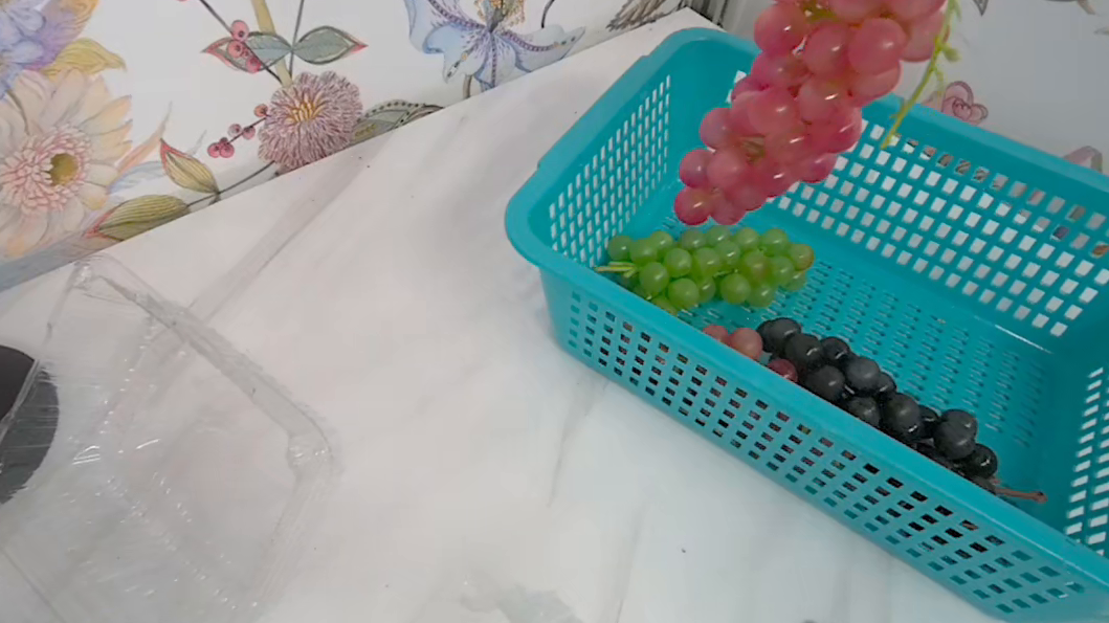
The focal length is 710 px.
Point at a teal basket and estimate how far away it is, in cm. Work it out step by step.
Pixel: (1057, 303)
Opposite edges: (862, 533), (1013, 142)
Size in the image = √((1013 - 862)² + (533 - 142)²) = 419 px
Physical size ≈ 24.7 cm
Depth = focal length · physical size / size in the image = 710 · 24.7 / 419 = 41.9 cm
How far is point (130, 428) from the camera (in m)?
0.411
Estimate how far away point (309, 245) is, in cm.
50.7
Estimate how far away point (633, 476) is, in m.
0.401
